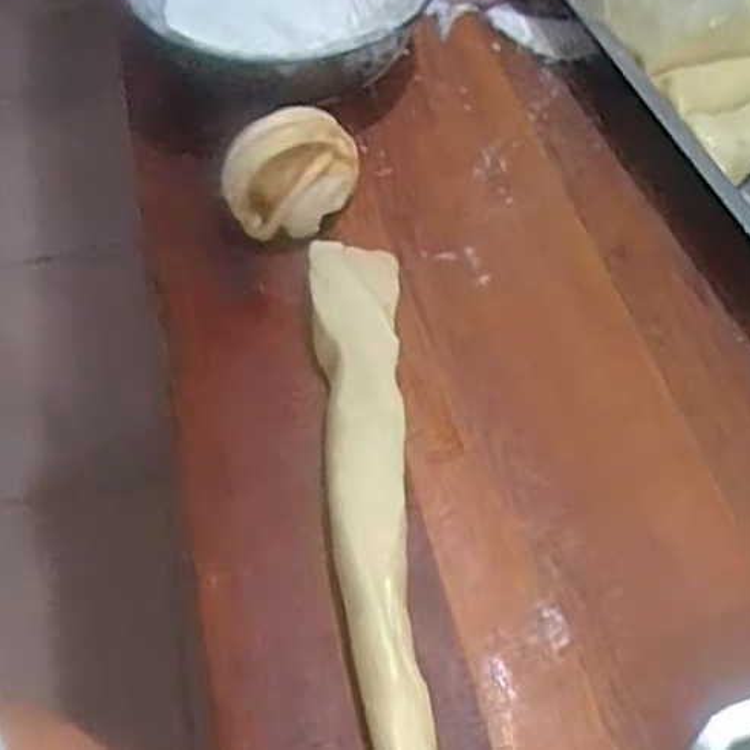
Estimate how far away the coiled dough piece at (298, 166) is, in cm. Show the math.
Edges: (220, 174), (359, 174)
Actual span ≈ 8.9 cm
Span in pixels = 359 - 220 = 139 px
Focal length ≈ 950 px
Distance from the camera = focal length * actual span / span in pixels = 950 * 8.9 / 139 = 60.8 cm
